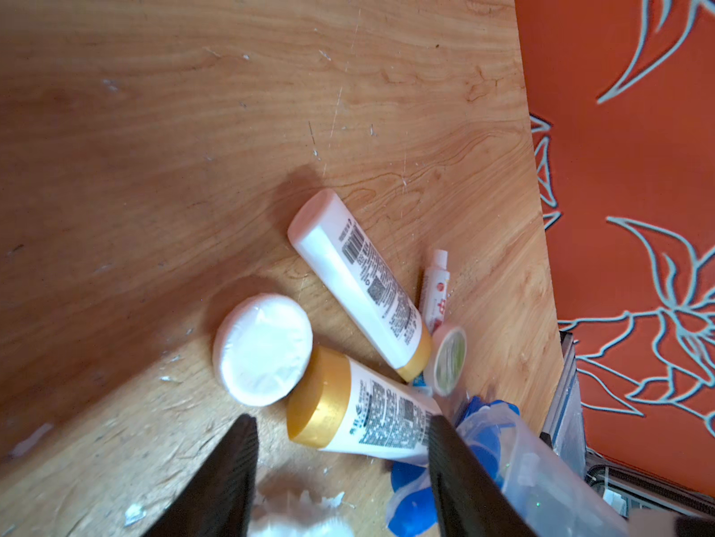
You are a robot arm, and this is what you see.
Of the surface at (111, 86) and the surface at (416, 440), which one is farther from the camera?
The surface at (416, 440)
Roughly how far is the surface at (474, 369) from the surface at (111, 86) in the actual scene in centimetres?
32 centimeters
How far does the camera sit from the surface at (463, 314) in centimetres?
28 centimeters
The surface at (256, 49) — depth in centimetres?
14 centimeters
